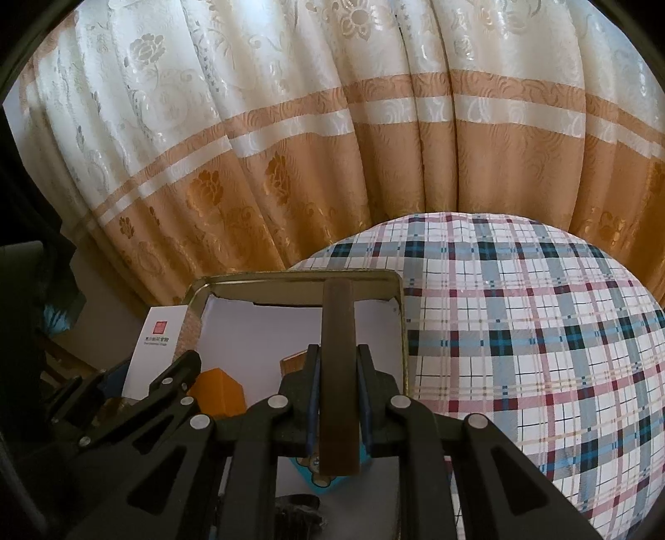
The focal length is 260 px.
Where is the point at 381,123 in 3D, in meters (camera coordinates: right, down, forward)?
(0.060, -0.213, 0.281)

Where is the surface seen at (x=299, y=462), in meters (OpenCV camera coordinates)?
(-0.021, 0.102, 0.121)

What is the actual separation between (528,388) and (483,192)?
0.254 metres

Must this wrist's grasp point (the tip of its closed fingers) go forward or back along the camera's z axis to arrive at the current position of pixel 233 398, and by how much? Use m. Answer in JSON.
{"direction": "forward", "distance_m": 0.035}

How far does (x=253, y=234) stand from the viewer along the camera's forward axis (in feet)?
1.823

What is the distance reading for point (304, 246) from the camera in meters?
0.466

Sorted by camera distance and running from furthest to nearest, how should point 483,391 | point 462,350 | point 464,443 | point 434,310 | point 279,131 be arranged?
point 279,131 → point 434,310 → point 462,350 → point 483,391 → point 464,443

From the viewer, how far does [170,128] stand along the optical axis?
32.7cm

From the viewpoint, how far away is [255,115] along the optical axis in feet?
0.965

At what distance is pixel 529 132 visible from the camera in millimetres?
205

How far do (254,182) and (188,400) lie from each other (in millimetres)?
341

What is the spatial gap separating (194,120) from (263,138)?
0.185 metres

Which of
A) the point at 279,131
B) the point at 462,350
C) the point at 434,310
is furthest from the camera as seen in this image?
the point at 279,131

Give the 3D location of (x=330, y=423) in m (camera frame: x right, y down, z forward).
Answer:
(-0.002, 0.056, 0.094)

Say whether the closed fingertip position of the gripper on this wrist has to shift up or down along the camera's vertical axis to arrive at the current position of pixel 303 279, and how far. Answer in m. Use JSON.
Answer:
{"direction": "up", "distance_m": 0.042}

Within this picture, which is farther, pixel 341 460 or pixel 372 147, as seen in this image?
pixel 372 147

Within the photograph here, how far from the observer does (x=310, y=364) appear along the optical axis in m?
0.103

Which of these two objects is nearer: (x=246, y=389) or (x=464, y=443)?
(x=464, y=443)

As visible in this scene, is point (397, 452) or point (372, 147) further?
point (372, 147)

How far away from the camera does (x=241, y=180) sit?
0.464 metres

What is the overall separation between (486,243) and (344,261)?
162mm

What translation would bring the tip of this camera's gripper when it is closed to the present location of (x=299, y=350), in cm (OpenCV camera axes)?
(-3.1, 1.8, 8.0)

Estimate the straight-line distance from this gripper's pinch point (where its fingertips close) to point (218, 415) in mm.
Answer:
93

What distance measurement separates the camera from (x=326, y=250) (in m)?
0.300

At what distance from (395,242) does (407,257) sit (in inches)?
1.09

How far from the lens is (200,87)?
0.315 metres

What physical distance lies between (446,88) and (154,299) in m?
1.085
